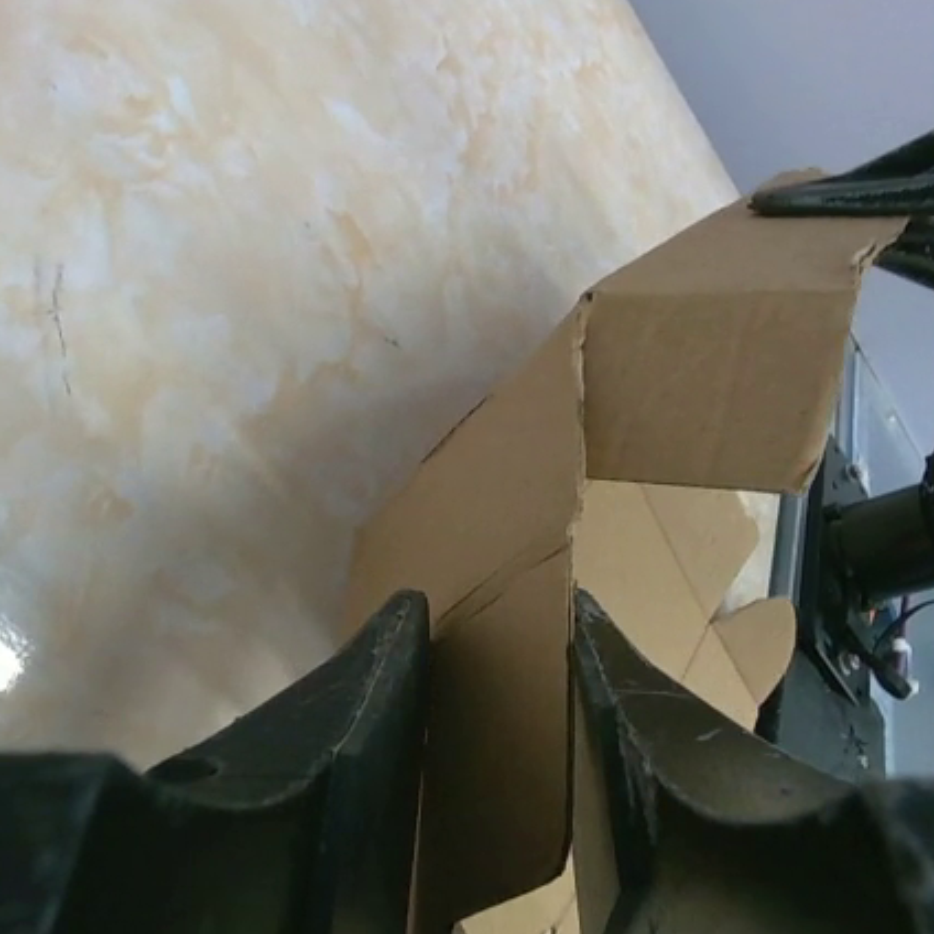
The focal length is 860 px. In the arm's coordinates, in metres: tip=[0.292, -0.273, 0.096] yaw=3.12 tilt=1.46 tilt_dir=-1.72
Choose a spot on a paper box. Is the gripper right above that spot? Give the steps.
Paper box: at (690, 371)
Where the gripper would land: (237, 706)
Offset right in the picture ≈ 0.014 m
Offset up in the picture ≈ 0.040 m
Picture right, in the arm's axes = (cos(yaw), sin(yaw)) = (cos(3.12), sin(3.12)) = (-1.000, 0.022)
Picture up, in the arm's axes = (-sin(yaw), cos(yaw)) = (-0.022, -1.000)
Move = offset right × picture right + offset up × picture up = 0.014 × (-1.000, 0.022) + 0.040 × (-0.022, -1.000) = (-0.015, -0.040) m
New position = tip + move = (0.292, -0.273) + (-0.015, -0.040) = (0.277, -0.313) m
Distance to move = √((-0.015)² + (-0.040)²) = 0.043 m
Lined up (within 0.02 m)? 0.043 ≥ 0.02, so no
